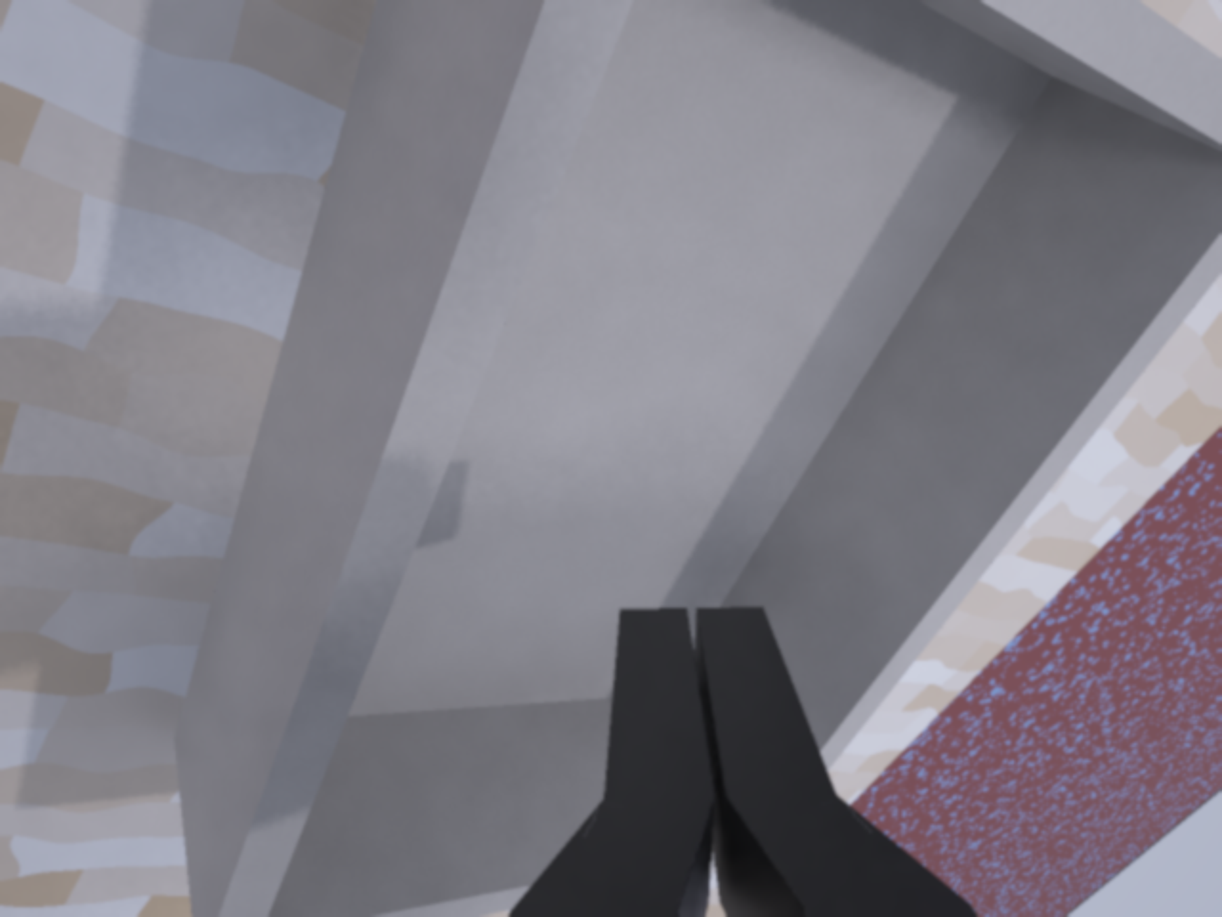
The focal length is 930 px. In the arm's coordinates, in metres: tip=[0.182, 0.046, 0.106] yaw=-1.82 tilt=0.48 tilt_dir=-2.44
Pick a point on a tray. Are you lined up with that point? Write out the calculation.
Tray: pixel (661, 394)
Going straight down, the gripper lands at: (566, 455)
Error right in the picture ≈ 0.016 m
Error up in the picture ≈ 0.007 m
Picture right, in the arm's axes = (cos(yaw), sin(yaw)) = (cos(-1.82), sin(-1.82)) = (-0.247, -0.969)
Picture up, in the arm's axes = (-sin(yaw), cos(yaw)) = (0.969, -0.247)
Move = error right * picture right + error up * picture up = 0.016 * (-0.247, -0.969) + 0.007 * (0.969, -0.247) = (0.003, -0.017) m
New position = tip + move = (0.182, 0.046) + (0.003, -0.017) = (0.185, 0.029) m
Distance to move = sqrt(0.003^2 + (-0.017)^2) = 0.017 m
Lined up (within 0.02 m)? 0.017 < 0.02, so yes
